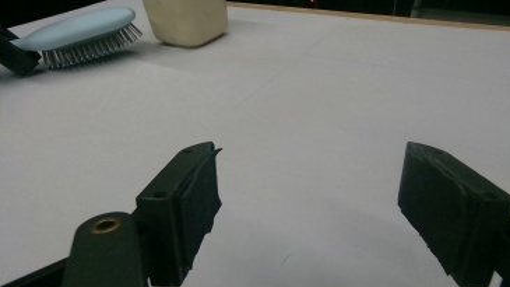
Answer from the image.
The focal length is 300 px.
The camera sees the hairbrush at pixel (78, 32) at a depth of 325 millimeters.
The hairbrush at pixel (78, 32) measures 47 millimeters across.
